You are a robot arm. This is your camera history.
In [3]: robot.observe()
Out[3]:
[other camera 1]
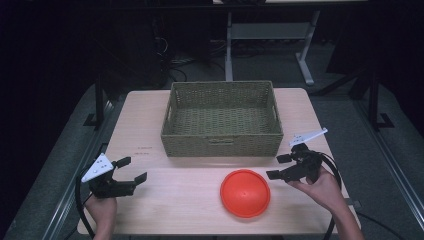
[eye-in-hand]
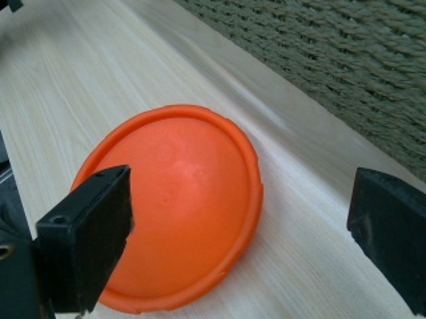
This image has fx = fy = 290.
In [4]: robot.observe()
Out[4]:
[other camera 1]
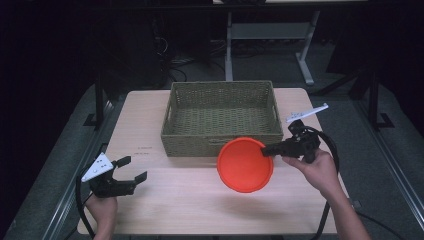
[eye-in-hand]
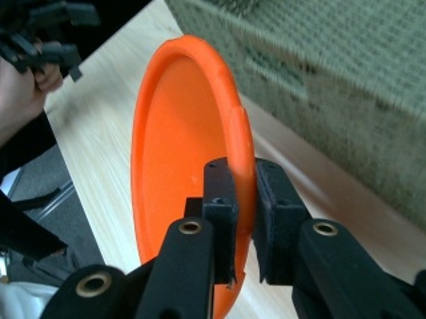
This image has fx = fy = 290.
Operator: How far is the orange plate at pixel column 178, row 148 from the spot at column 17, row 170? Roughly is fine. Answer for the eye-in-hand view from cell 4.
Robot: about 1883mm
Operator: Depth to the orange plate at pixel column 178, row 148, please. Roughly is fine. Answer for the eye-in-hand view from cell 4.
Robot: about 184mm
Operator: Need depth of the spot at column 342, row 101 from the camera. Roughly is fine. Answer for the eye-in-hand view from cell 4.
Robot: about 185mm
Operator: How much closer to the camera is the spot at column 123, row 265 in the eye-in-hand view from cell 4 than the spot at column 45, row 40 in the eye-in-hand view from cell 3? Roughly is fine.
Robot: 75mm
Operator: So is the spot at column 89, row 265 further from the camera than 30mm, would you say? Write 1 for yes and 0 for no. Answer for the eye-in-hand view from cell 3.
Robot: 1
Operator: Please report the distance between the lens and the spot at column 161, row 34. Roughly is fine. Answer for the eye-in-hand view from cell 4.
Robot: about 488mm
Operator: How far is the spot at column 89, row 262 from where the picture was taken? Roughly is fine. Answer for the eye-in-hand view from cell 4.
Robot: about 433mm
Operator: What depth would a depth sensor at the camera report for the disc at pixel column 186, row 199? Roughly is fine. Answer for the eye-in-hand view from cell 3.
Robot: about 205mm
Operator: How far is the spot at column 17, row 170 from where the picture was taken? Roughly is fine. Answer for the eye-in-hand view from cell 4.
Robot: about 1690mm
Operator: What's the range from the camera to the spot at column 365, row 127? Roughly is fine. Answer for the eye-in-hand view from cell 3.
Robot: about 184mm
